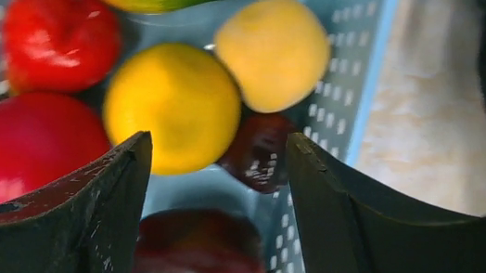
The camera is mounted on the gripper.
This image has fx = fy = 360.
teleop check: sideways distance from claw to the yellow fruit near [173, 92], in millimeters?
24 mm left
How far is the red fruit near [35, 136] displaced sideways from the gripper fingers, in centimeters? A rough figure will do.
9 cm left
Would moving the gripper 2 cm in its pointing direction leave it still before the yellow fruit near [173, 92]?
yep
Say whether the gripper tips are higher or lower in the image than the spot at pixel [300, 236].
higher
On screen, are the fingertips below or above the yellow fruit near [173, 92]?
below
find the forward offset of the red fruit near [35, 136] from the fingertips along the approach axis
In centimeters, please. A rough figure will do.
2 cm
